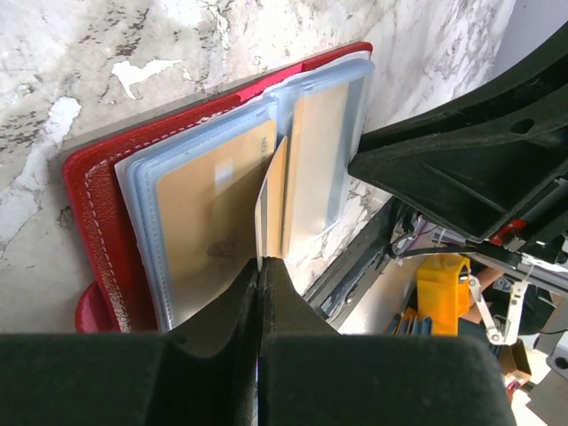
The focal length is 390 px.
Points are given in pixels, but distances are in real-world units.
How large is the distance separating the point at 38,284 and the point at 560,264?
1.395ft

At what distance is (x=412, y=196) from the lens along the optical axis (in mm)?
207

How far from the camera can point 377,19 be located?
0.643 ft

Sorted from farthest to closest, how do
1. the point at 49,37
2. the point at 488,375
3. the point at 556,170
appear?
the point at 556,170 > the point at 49,37 > the point at 488,375

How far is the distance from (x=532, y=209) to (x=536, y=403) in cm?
89.4

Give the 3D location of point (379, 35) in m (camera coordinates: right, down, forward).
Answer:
(0.051, -0.094, 0.206)

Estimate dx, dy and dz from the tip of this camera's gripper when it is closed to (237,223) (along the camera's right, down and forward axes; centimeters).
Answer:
(-0.9, -1.7, -0.9)

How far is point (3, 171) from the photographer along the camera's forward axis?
0.259 feet

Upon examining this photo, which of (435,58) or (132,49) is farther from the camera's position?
(435,58)

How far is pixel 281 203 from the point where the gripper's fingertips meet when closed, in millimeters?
34

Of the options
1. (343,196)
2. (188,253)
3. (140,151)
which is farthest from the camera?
(343,196)

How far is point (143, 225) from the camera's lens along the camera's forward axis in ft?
0.335

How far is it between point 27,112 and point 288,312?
70mm

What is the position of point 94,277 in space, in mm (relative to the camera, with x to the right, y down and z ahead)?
(-54, 18, 109)

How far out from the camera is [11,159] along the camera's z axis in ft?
0.260

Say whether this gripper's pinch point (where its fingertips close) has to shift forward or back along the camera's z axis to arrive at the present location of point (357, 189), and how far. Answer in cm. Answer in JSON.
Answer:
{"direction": "forward", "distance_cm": 12.6}

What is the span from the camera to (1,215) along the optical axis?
3.21 inches

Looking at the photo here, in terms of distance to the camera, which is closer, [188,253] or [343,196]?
[188,253]

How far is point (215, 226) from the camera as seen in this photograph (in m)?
0.129

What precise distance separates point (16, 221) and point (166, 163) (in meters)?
0.036

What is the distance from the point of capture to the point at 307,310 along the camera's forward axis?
0.298 ft

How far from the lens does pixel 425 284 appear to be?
2.550 ft

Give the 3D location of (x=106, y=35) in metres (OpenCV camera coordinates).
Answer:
(-0.040, -0.040, 0.086)

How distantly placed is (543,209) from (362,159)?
90 millimetres

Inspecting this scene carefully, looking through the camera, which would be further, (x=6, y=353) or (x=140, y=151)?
(x=140, y=151)

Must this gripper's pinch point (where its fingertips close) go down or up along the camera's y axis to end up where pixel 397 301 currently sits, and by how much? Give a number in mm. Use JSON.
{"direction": "down", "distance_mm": 143}

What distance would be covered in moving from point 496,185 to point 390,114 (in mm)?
106
